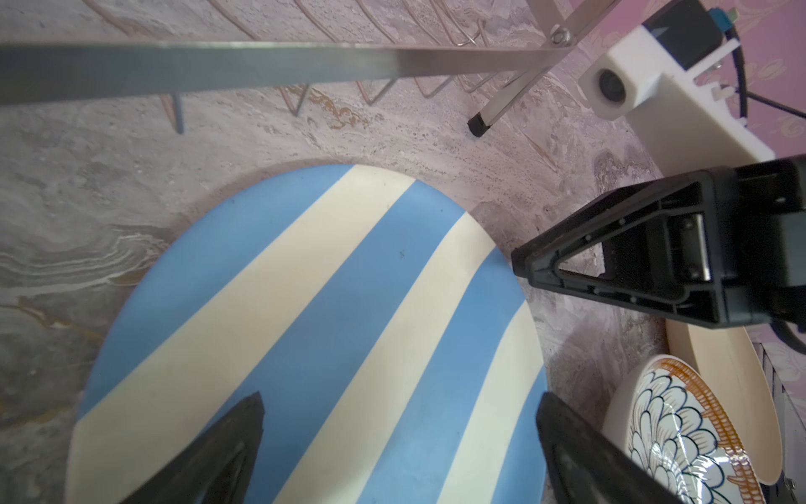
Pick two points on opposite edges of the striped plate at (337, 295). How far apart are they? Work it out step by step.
Physical span ≈ 21.4 cm
Opposite edges: (108, 334), (536, 334)
Apparent span = 536 - 108 = 428 px
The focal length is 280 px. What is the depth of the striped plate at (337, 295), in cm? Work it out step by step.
Distance from the camera = focal length * physical span / apparent span = 280 * 21.4 / 428 = 14.0 cm
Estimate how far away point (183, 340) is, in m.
0.100
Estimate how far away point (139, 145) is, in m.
0.117
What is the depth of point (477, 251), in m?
0.184
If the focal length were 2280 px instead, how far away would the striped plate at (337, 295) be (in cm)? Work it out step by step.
Distance from the camera = focal length * physical span / apparent span = 2280 * 21.4 / 428 = 114.0 cm
